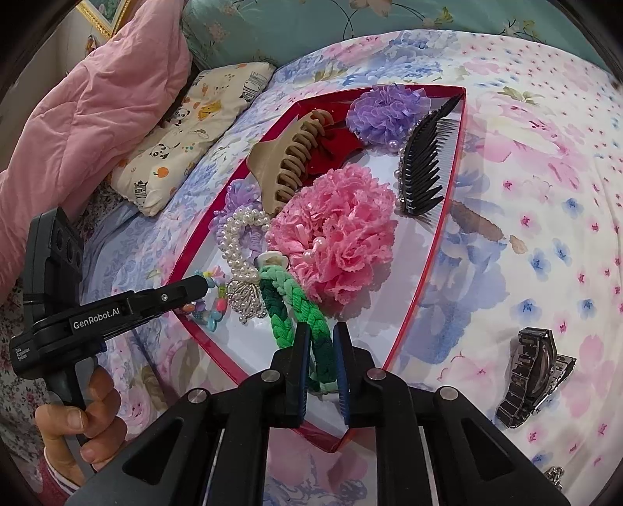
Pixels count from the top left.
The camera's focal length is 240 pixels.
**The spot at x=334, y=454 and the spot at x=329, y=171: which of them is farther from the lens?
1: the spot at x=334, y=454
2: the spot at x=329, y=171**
2: the spot at x=329, y=171

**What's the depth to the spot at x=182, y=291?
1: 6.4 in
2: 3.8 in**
1: 6.4 in

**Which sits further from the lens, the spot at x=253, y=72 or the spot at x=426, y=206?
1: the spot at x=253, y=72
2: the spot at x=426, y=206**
1: the spot at x=253, y=72

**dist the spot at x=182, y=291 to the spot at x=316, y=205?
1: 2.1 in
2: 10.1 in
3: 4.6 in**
3: 4.6 in

